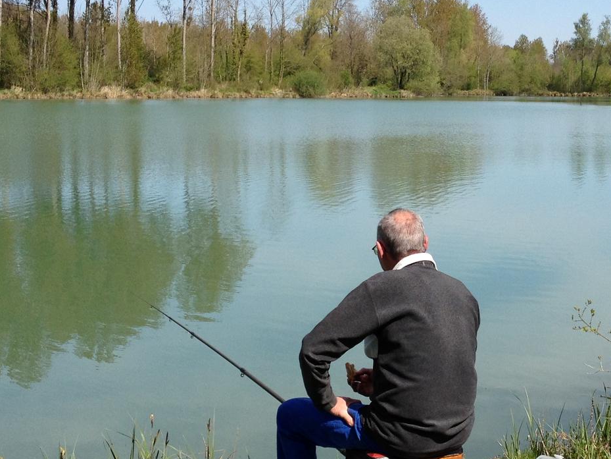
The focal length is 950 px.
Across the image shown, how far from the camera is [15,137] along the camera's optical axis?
22397 millimetres

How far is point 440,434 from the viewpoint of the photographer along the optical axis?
3.30 m

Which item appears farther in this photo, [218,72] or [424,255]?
[218,72]

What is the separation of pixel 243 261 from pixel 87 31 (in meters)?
35.5

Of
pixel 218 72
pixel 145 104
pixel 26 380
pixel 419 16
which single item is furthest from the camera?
pixel 419 16

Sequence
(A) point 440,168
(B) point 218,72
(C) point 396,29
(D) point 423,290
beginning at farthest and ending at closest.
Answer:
(C) point 396,29
(B) point 218,72
(A) point 440,168
(D) point 423,290

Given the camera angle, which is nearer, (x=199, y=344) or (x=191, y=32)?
(x=199, y=344)

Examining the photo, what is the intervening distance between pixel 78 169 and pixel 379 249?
1466 centimetres

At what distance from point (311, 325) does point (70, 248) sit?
419 cm

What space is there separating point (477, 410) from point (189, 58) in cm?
4623

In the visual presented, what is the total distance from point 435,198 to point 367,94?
47605mm

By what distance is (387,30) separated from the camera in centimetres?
6535

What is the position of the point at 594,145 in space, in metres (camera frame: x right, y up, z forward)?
(7.62, 2.22, 24.46)

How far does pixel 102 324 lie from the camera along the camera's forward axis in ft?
26.1

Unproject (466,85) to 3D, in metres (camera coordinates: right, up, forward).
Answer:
(13.19, 11.82, 77.18)

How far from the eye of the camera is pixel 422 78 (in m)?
66.5

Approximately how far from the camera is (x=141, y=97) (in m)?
44.9

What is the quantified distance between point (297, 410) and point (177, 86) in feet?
149

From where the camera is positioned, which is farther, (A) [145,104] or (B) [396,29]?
(B) [396,29]

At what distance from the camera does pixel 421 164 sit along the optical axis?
751 inches

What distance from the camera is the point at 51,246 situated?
11.0 m

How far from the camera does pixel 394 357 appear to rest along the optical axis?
129 inches

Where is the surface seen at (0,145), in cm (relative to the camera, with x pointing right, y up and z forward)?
(-629, 176, 2089)
